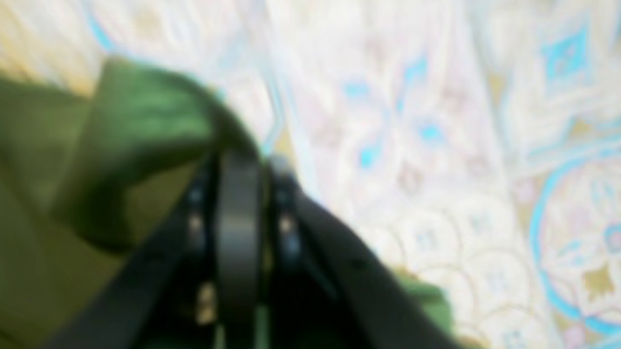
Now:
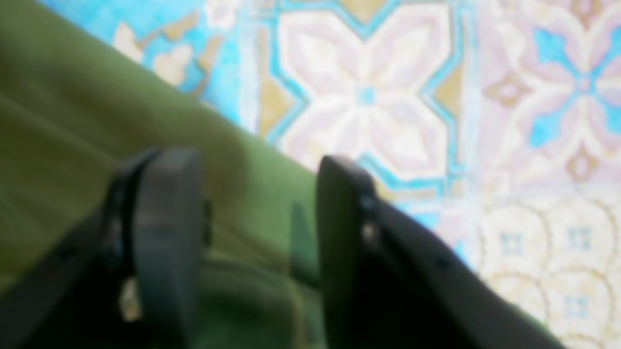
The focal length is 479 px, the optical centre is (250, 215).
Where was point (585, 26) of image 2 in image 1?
[380, 73]
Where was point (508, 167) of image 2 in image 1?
[348, 196]
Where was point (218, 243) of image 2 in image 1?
hidden
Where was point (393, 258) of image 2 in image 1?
on the gripper
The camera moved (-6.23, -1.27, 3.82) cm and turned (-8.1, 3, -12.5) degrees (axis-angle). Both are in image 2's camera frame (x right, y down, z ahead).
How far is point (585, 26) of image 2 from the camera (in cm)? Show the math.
In image 1: (380, 73)
Lens distortion: small
Without the rotation = (380, 73) rotated by (8.1, -3, 12.5) degrees = (395, 30)
Disparity in x = 395 - 585 = -190 px
Pixels from centre = 395 - 250 = 145 px
Depth = (focal length * move right - pixels from centre * move ahead) / disparity = (479 * (-6.23) - 145 * 3.82) / (-190) = (-2984.17 - 553.9) / (-190) = -3538.07 / (-190) = 18.6 cm
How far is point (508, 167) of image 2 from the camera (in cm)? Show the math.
In image 1: (348, 196)
Lens distortion: small
Without the rotation = (348, 196) rotated by (8.1, -3, 12.5) degrees = (333, 148)
Disparity in x = 333 - 508 = -175 px
Pixels from centre = 333 - 250 = 83 px
Depth = (focal length * move right - pixels from centre * move ahead) / disparity = (479 * (-6.23) - 83 * 3.82) / (-175) = (-2984.17 - 317.06) / (-175) = -3301.23 / (-175) = 18.9 cm
